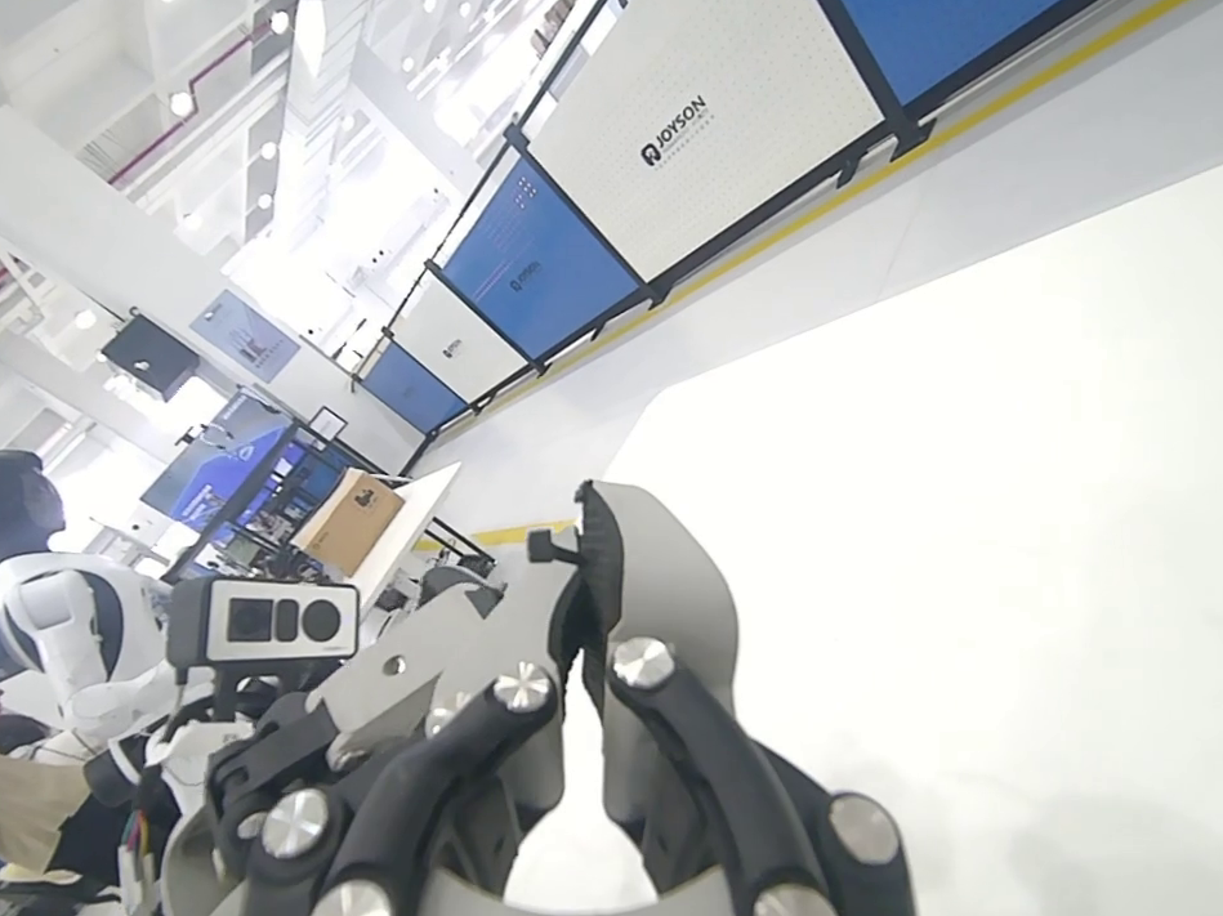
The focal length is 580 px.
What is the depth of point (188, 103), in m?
4.09
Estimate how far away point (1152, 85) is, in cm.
140.4
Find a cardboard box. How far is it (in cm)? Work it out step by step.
Pixel: (355, 515)
Edge pixels: (320, 561), (378, 479)
Size in the image = √((378 − 320)² + (561 − 479)²) = 100 px
Physical size ≈ 30.2 cm
Distance from the camera = focal length × physical size ÷ size in the image = 580 × 30.2 ÷ 100 = 175.2 cm
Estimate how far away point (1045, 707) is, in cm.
22.7
